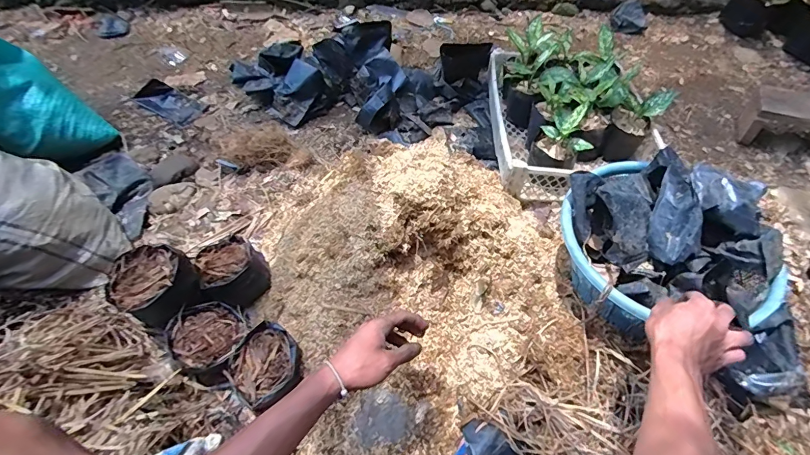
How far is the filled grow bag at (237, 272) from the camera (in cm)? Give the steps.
Edges: (198, 272), (271, 272)
Real size ~ 14.2 cm
Size in the image = 271 - 198 = 73 px
Focal length ~ 410 px
Distance = focal length * real size / size in the image = 410 * 14.2 / 73 = 79.8 cm
